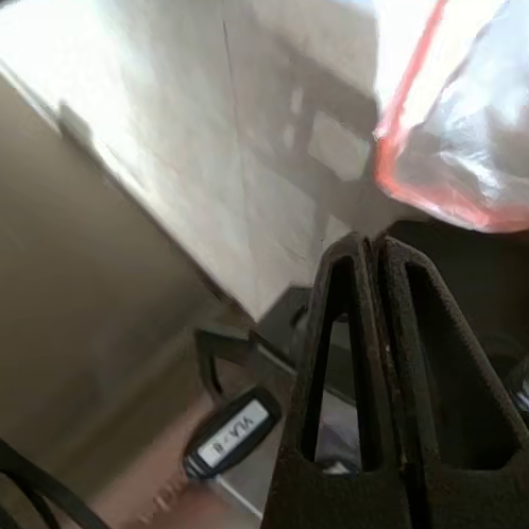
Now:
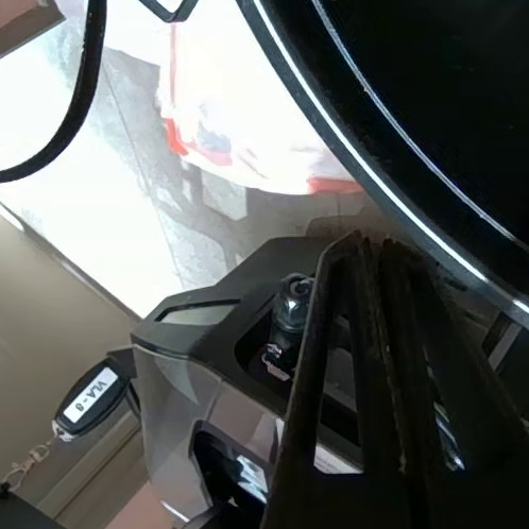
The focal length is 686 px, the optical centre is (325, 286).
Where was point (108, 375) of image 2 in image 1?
[256, 411]
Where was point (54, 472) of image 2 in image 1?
[81, 405]
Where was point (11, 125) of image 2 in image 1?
[72, 19]
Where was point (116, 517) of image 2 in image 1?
[143, 461]
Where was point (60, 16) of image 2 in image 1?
out of view
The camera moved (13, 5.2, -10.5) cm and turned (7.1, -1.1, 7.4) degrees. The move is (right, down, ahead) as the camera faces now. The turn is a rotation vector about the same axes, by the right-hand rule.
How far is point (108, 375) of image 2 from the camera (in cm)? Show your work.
Same point in image 1: (256, 411)
Lens distortion: small
Without the rotation = (256, 411) rotated by (-7.1, 1.1, -7.4) degrees = (290, 508)
Disparity in x = 290 - 108 = 182 px
Pixels from centre = 290 - 325 = -35 px
Depth = (focal length * move right - pixels from centre * move ahead) / disparity = (686 * 13 - (-35) * (-10.5)) / 182 = (8918 - 367.5) / 182 = 8550.5 / 182 = 47.0 cm
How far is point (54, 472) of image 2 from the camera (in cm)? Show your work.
Same point in image 1: (81, 405)
Lens distortion: small
Without the rotation = (81, 405) rotated by (-7.1, 1.1, -7.4) degrees = (111, 525)
Disparity in x = 111 - 54 = 57 px
Pixels from centre = 111 - 325 = -214 px
Depth = (focal length * move right - pixels from centre * move ahead) / disparity = (686 * 13 - (-214) * (-10.5)) / 57 = (8918 - 2247) / 57 = 6671 / 57 = 117.0 cm
